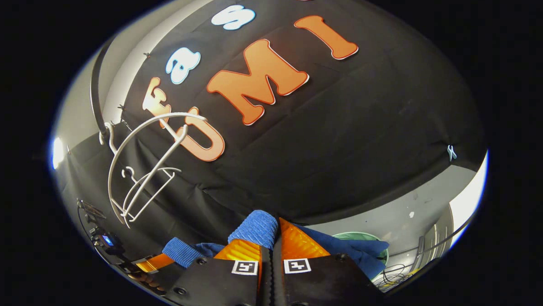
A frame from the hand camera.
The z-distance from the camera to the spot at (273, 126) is 67.3 cm.
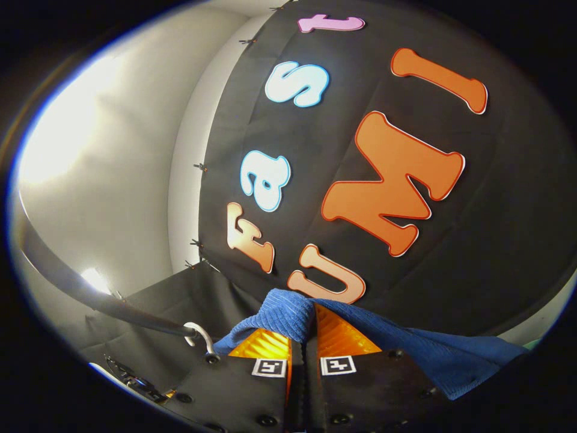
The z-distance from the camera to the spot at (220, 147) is 80.4 cm.
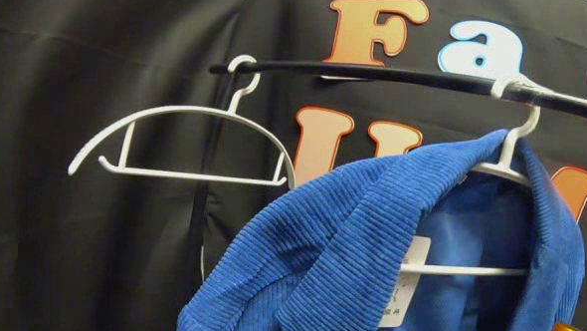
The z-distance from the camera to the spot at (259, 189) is 91.9 cm.
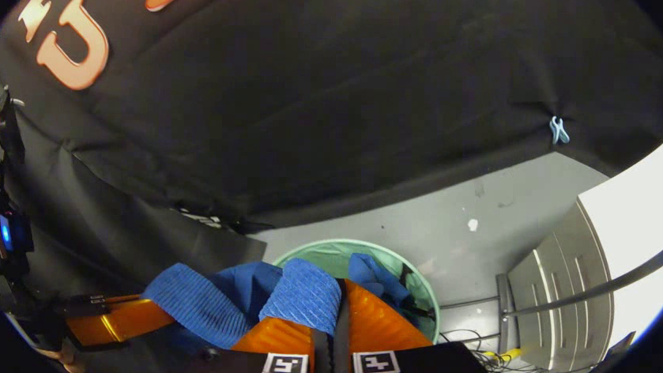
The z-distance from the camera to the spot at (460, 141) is 81.4 cm.
